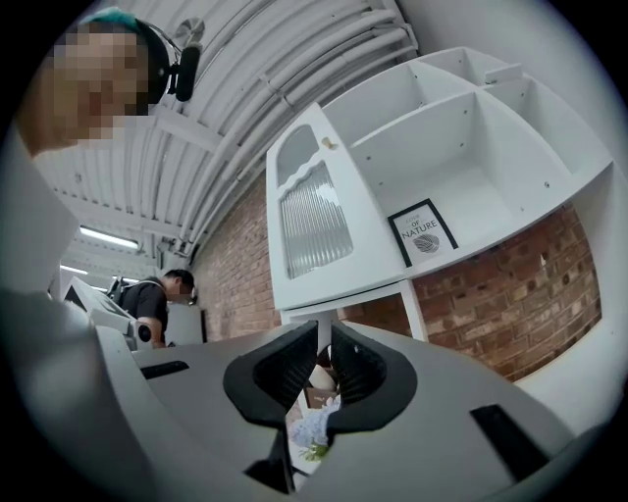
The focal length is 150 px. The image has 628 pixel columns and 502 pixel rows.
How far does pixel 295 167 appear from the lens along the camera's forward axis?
405 millimetres

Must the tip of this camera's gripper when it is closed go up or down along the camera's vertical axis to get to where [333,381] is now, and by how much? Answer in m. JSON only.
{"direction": "down", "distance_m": 0.221}

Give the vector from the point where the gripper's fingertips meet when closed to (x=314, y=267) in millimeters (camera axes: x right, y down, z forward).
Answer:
(-3, -16, 185)

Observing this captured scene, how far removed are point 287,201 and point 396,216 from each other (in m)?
0.340

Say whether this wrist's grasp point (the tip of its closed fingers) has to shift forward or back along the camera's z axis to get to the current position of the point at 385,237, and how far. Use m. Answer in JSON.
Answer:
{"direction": "forward", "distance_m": 0.102}

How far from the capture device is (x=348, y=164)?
10.78 inches

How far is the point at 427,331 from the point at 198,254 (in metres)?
3.285

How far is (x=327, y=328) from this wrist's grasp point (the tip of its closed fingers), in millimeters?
355

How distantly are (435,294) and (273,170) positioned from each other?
0.688m

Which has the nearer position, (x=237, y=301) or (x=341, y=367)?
(x=341, y=367)

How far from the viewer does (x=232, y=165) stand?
1.104 meters

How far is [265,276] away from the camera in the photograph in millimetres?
915

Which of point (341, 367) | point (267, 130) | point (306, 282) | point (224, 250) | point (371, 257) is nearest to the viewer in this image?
point (341, 367)

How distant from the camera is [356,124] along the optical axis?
0.493 m

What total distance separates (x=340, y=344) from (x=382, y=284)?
0.523 feet

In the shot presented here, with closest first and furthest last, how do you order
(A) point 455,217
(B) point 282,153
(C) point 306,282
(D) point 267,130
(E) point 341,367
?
(E) point 341,367 → (C) point 306,282 → (A) point 455,217 → (B) point 282,153 → (D) point 267,130

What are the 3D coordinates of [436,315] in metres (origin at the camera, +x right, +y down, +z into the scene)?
(0.364, 0.209, 0.370)

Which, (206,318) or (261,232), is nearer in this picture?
(261,232)

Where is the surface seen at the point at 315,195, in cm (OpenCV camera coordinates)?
(-0.9, -12.2, 32.9)

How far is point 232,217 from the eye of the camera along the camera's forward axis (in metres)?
1.517

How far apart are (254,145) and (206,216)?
3.628ft

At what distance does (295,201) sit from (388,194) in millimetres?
321

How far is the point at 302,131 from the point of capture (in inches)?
16.98

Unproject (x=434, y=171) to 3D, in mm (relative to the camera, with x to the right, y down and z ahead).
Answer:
(379, -256, 385)

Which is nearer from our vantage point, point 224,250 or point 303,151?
point 303,151

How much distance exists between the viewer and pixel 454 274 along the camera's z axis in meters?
0.363

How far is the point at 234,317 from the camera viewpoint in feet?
3.589
